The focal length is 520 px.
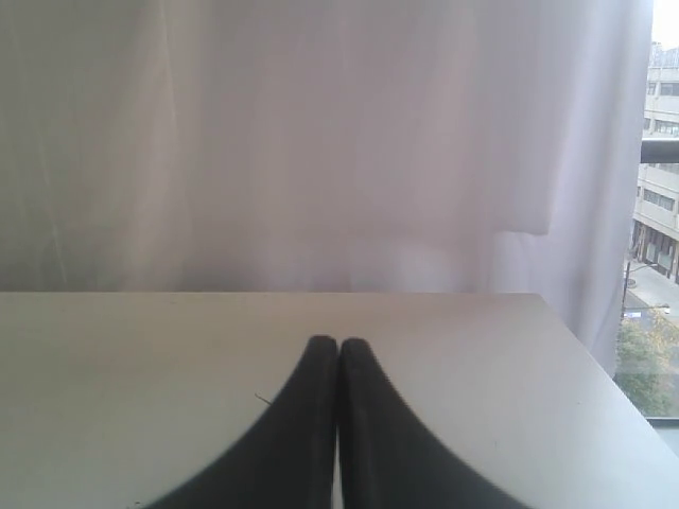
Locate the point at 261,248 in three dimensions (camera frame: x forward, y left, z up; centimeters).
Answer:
(73.8, 10.8, -2.8)

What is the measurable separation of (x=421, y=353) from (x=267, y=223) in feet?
0.93

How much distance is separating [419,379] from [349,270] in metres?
0.25

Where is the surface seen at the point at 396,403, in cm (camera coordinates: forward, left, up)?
(8.8, -1.0, -2.9)

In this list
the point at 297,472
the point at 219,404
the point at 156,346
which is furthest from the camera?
the point at 156,346

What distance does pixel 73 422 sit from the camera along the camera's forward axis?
1.531ft

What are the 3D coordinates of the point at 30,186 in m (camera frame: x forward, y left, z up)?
(0.712, 0.415, 0.057)

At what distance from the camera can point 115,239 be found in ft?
2.41

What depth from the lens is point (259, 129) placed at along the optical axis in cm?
68.7

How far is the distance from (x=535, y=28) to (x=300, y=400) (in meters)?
0.67

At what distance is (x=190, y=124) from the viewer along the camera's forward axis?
0.69 m

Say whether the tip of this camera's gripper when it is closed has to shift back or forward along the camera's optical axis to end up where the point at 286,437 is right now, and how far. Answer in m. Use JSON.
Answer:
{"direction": "back", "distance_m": 0.045}

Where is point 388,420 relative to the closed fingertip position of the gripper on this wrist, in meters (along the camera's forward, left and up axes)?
(-0.038, -0.008, 0.002)

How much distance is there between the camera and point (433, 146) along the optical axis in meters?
0.69

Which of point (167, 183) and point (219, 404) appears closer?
point (219, 404)

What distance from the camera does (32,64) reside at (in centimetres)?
66.3

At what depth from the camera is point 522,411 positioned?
46.7 cm

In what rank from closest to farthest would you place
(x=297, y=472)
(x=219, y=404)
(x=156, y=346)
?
(x=297, y=472)
(x=219, y=404)
(x=156, y=346)

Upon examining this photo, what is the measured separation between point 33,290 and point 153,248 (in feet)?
0.62

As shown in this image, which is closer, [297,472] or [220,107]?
[297,472]

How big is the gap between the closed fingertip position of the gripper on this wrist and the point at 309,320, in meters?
0.54

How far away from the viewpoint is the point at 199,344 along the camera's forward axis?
60.0cm

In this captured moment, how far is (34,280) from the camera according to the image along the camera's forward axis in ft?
2.48

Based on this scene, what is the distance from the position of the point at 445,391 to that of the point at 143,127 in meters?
0.49

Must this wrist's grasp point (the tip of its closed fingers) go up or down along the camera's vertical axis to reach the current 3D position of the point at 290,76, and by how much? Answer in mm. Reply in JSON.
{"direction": "up", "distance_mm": 225}

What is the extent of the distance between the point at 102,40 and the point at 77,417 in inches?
17.56
